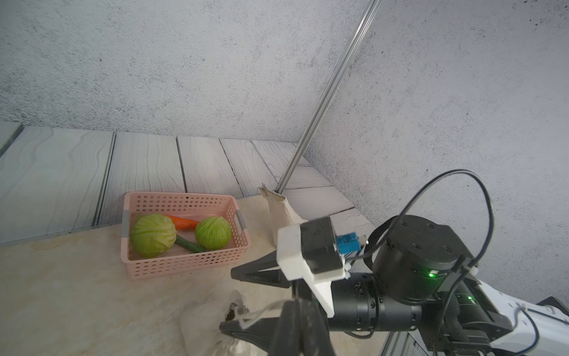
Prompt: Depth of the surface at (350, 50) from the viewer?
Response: Around 29.9 in.

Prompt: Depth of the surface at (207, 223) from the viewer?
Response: Around 22.7 in.

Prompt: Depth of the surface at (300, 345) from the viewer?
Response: Around 2.7 in.

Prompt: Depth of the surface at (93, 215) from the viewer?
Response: Around 20.2 in.

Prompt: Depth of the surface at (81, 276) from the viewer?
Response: Around 17.2 in.

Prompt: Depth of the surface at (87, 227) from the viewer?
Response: Around 20.3 in.

